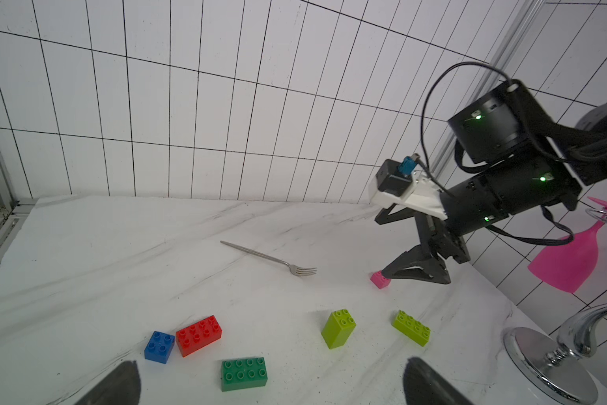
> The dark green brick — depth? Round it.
about 37 cm
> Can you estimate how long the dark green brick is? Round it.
about 6 cm
